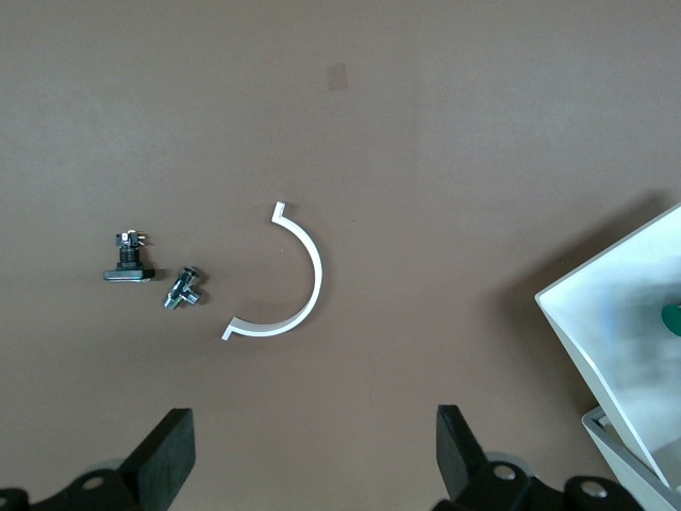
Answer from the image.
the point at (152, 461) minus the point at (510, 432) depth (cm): -46.4
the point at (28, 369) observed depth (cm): 56.7
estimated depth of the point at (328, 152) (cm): 51.5
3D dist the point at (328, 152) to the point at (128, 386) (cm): 42.3
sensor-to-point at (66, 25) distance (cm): 48.8
